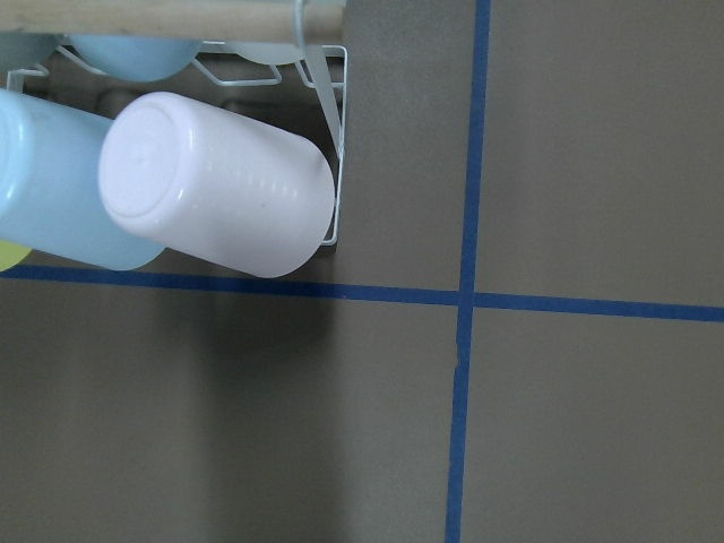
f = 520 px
Confirm or deny: the cup at pixel x=201, y=180 is wider than 10cm.
Answer:
no
What's the span of the cup at pixel x=201, y=180 along its longest direction?
Answer:
10.1cm
what is distance of the cup at pixel x=201, y=180 to the camera
Answer:
19.6cm
